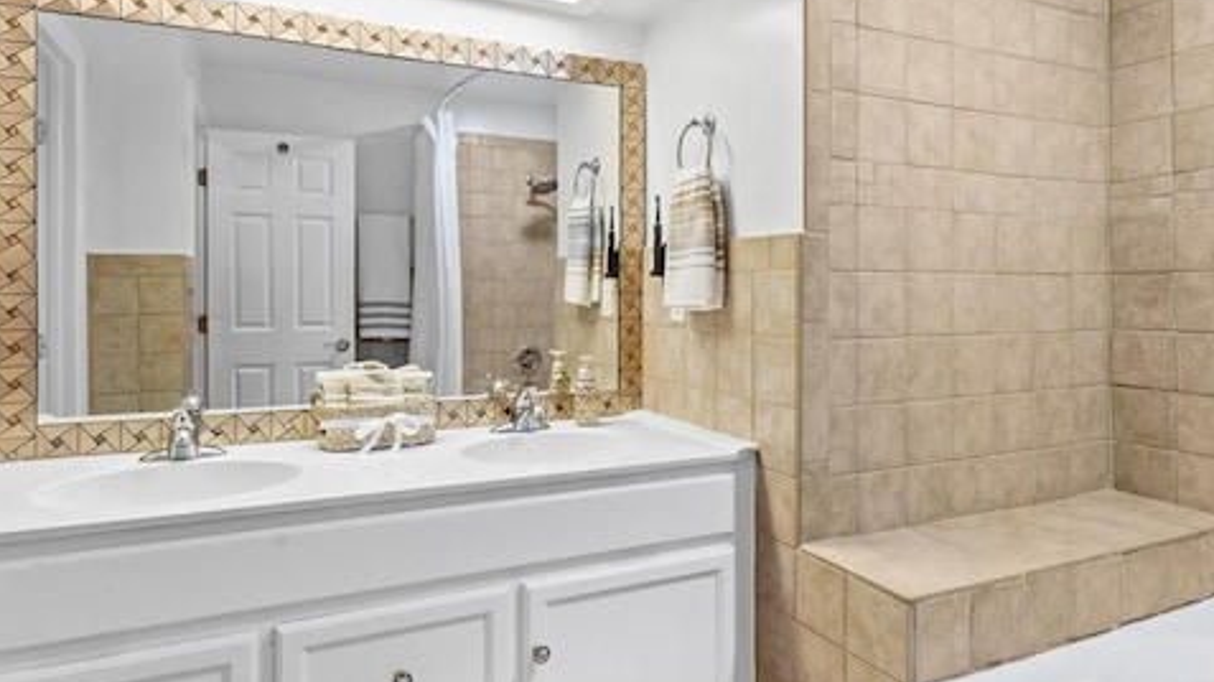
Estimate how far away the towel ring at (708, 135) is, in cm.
210.2
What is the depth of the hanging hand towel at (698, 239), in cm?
199.2
